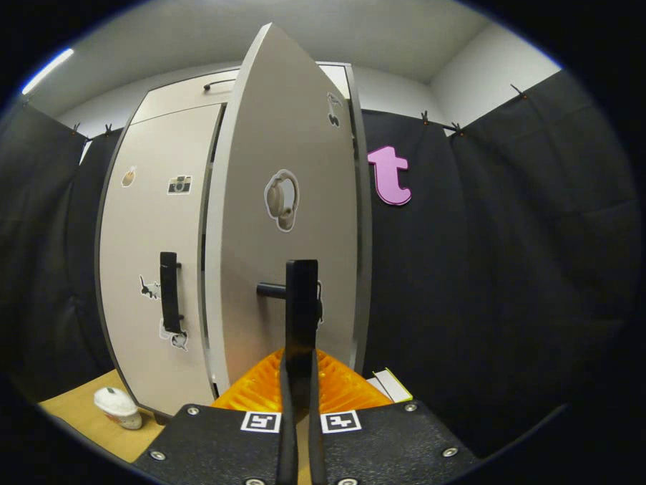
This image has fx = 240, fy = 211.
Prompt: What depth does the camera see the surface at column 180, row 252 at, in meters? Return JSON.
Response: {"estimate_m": 0.312}

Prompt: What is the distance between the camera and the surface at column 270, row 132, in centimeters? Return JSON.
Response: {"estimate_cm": 18.7}

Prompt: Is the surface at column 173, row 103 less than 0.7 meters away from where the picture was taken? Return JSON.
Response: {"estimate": true}

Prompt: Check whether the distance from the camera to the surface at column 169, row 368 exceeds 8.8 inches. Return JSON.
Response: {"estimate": true}

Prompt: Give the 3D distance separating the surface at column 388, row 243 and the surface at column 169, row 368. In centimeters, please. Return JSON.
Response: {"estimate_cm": 89.0}

